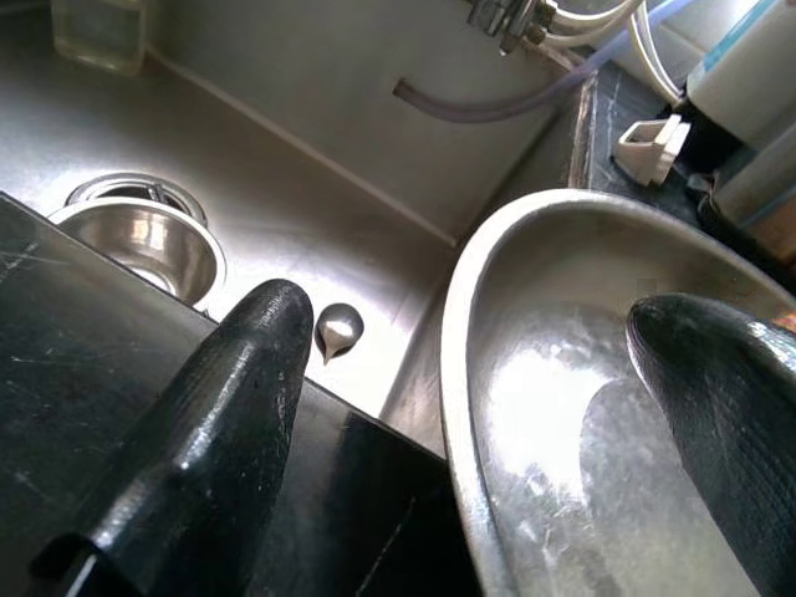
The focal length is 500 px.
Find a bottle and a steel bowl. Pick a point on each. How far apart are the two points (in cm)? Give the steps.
Bottle: pixel (97, 34), depth: about 50.3 cm
Steel bowl: pixel (144, 235), depth: about 40.2 cm
Offset in the image plane: about 24.1 cm
Depth offset = 50.3 - 40.2 = 10.1 cm
Total distance = sqrt(offset in the image plane^2 + depth offset^2) = sqrt(24.1^2 + 10.1^2) = 26.1 cm
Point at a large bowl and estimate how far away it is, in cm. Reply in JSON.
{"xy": [578, 498], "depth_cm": 12.6}
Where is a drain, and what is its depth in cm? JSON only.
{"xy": [131, 185], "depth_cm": 45.1}
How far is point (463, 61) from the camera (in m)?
0.46
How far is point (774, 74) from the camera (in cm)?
33.2
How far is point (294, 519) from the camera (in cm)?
9.4
